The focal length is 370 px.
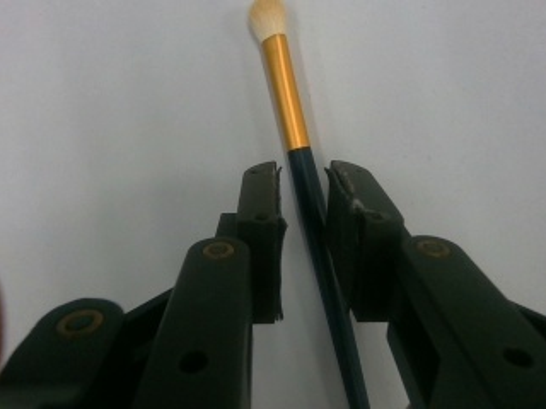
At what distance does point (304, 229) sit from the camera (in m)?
0.12

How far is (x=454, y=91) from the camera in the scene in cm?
11.8

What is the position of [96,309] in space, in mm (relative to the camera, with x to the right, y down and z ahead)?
(-30, 18, 63)

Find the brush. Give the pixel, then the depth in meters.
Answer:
(284, 69), 0.114 meters

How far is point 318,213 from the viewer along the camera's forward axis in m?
0.11

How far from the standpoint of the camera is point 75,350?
5.4 cm

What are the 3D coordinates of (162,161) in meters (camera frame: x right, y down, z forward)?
(-0.036, -0.014, 0.121)

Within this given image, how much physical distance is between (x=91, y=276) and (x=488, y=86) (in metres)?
0.14

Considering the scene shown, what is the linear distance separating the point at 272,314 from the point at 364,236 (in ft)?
0.08

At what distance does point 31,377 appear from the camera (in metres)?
0.05

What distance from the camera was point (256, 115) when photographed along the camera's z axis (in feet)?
0.39

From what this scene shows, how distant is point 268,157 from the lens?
0.12 m

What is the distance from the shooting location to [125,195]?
0.12m

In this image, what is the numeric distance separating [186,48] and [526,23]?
0.360 feet
